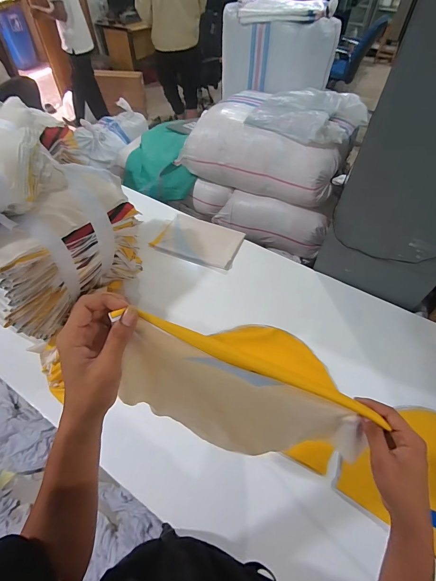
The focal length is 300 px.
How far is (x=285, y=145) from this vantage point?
3.778 ft

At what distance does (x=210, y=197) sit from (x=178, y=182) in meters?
0.178

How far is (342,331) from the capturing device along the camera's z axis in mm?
915

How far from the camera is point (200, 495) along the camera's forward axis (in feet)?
2.098

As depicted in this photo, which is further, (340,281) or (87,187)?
(340,281)

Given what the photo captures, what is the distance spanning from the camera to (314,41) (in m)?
1.419

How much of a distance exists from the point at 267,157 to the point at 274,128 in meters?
0.106

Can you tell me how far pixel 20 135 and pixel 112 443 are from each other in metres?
0.697

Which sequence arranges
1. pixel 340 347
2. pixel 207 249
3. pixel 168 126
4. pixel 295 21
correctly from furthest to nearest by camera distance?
pixel 168 126, pixel 295 21, pixel 207 249, pixel 340 347

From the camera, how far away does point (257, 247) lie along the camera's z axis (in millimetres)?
1069

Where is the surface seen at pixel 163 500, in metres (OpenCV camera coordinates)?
(-0.118, 0.452, 0.636)

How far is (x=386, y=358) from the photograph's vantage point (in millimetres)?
881

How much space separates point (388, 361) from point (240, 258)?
1.820 feet

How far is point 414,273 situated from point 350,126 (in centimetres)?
77.1

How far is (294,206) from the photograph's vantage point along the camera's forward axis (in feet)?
4.361

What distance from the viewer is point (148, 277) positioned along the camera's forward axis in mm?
977

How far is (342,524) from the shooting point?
586mm

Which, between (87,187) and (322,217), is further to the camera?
(322,217)

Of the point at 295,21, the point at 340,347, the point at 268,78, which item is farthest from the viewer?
the point at 268,78

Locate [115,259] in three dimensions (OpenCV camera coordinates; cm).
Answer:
(-30.9, -9.4, 89.2)

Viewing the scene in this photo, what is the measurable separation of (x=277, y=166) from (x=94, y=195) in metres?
0.762

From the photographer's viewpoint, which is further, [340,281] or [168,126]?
[168,126]

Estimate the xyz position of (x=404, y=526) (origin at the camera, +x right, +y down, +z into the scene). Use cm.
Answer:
(21.9, 27.7, 34.8)
